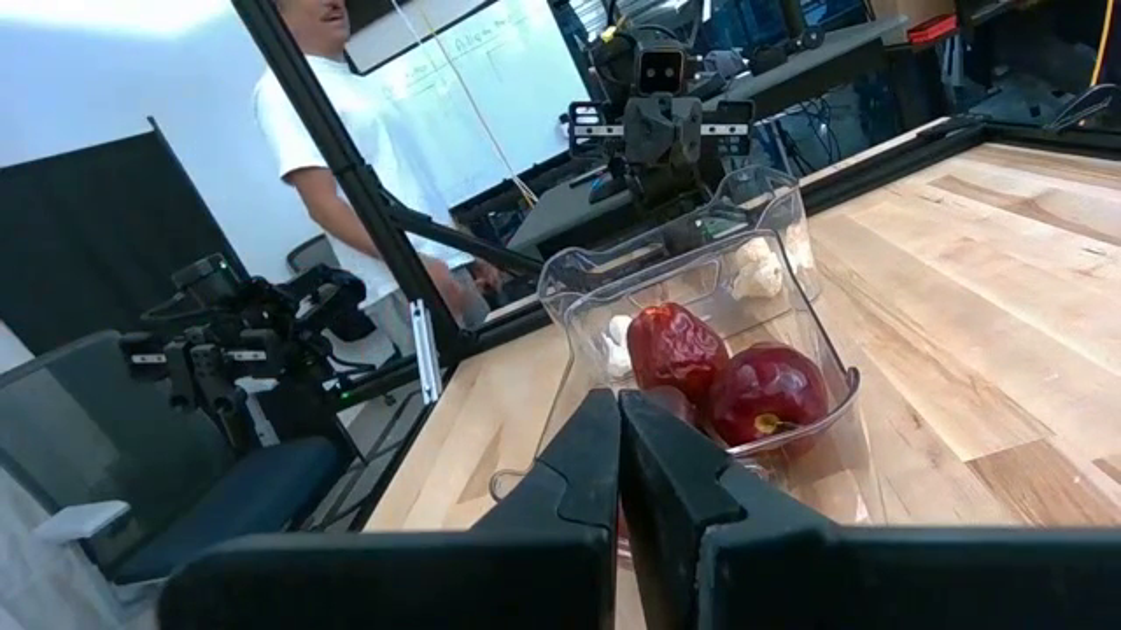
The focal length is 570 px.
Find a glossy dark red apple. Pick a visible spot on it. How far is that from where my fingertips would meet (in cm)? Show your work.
Where the fingertips would meet: pixel (626, 412), depth ~ 10.9 cm
Glossy dark red apple: pixel (768, 396), depth ~ 31.6 cm
Forward = object depth - fingertip depth = 31.6 - 10.9 = 20.7 cm
Right of the fingertips ~ 9.9 cm
Down from the fingertips ~ 2.6 cm
Total distance = sqrt(forward**2 + right**2 + down**2) = sqrt(20.7**2 + 9.9**2 + 2.6**2) = 23.1 cm
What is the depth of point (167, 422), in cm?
190.2
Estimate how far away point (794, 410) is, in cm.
31.1
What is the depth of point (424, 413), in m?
0.713
